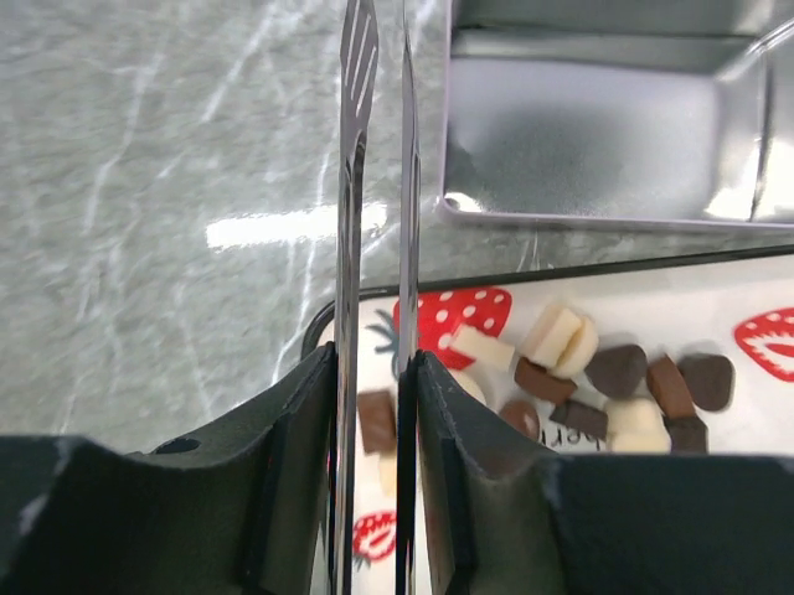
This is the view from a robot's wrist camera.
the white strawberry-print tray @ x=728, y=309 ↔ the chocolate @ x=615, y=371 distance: 8cm
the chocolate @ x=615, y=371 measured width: 3cm
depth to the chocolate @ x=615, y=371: 28cm
